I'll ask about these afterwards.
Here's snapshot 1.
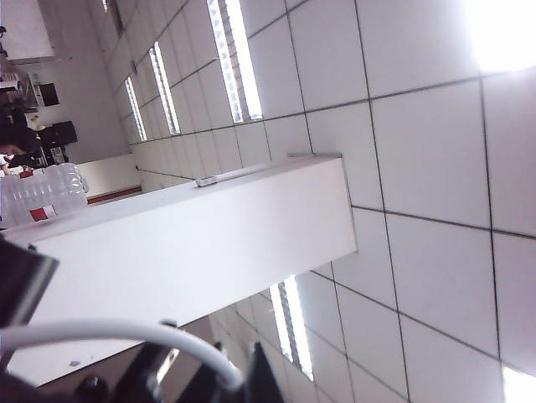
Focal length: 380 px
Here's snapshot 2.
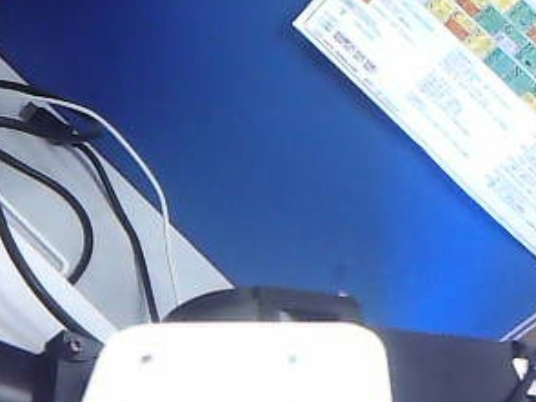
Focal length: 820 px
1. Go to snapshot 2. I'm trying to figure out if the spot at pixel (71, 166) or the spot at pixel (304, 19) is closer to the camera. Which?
The spot at pixel (304, 19)
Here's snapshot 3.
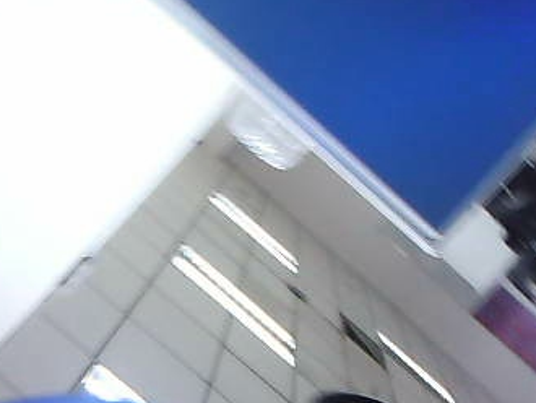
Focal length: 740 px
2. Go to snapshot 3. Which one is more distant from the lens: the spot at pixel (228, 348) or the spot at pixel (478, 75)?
The spot at pixel (228, 348)
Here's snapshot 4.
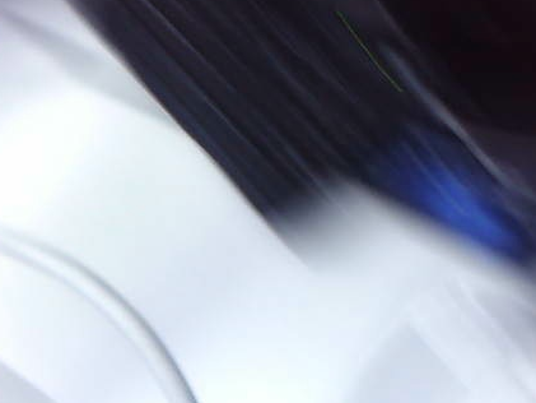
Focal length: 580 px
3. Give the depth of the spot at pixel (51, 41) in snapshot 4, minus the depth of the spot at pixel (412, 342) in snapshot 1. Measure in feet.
-4.8 feet
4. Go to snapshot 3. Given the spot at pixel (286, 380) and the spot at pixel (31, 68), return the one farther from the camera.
The spot at pixel (286, 380)
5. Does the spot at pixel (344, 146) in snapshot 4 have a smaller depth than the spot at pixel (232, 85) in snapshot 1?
Yes
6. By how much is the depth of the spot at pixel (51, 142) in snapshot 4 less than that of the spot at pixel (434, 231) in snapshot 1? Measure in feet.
4.0 feet
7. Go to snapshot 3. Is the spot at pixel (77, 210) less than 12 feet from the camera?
Yes
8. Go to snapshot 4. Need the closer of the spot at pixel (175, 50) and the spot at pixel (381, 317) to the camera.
The spot at pixel (381, 317)
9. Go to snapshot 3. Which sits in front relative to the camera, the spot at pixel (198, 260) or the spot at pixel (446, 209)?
The spot at pixel (446, 209)
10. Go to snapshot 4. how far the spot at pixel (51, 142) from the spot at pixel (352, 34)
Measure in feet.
0.8 feet
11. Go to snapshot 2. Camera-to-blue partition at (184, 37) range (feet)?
2.4 feet
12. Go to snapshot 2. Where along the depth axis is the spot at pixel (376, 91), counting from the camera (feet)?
2.2 feet
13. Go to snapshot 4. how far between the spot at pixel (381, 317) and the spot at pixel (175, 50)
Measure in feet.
0.8 feet
